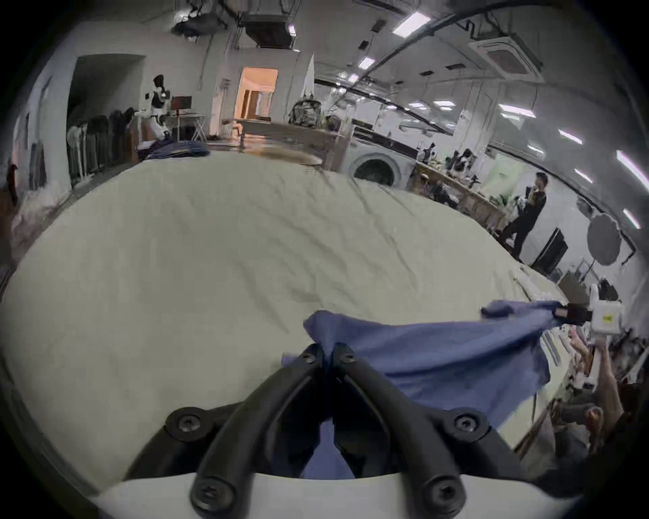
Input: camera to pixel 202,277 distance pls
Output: 9.5 inches
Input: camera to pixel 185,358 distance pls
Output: 6.2 inches
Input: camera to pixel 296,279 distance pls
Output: 11.4 inches
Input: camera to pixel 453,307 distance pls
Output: 13.6 inches
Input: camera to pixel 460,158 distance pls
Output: 126.8 inches
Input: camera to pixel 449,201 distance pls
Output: 149.7 inches
